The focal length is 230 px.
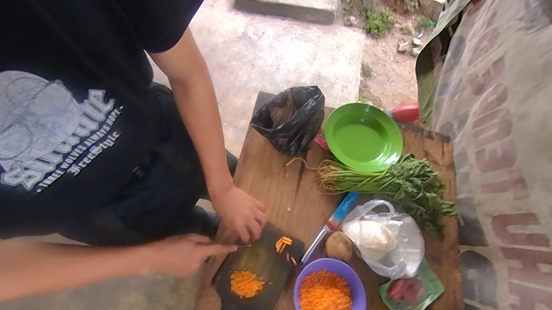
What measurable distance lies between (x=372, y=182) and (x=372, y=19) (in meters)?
1.959

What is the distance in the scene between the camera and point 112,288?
129.1cm

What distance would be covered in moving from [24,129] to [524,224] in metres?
0.804

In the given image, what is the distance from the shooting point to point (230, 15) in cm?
211.7

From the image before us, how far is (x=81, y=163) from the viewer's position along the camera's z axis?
24.6cm

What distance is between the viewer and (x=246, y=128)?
5.239 ft

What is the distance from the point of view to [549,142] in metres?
0.465

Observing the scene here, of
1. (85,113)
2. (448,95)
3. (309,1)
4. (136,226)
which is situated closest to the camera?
(85,113)

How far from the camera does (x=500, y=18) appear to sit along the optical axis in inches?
25.42

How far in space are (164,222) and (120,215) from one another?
0.103 meters

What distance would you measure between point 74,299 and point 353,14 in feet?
9.231

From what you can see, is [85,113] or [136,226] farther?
[136,226]

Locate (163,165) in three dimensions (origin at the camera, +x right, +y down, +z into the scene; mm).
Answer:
(-183, 17, 383)

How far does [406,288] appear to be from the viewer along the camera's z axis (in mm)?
540

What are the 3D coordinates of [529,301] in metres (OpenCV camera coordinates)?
(0.516, 0.299, 0.475)

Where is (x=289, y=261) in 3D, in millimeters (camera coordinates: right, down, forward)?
(32, 245, 537)

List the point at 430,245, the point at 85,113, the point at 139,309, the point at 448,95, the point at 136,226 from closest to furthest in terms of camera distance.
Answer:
the point at 85,113
the point at 136,226
the point at 430,245
the point at 448,95
the point at 139,309

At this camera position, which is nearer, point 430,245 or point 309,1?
point 430,245

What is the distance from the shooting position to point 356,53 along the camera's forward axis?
187.8cm

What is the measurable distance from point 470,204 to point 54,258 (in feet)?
2.929

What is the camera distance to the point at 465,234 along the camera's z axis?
644mm

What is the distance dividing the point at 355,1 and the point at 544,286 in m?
2.204

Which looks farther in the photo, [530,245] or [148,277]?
[148,277]
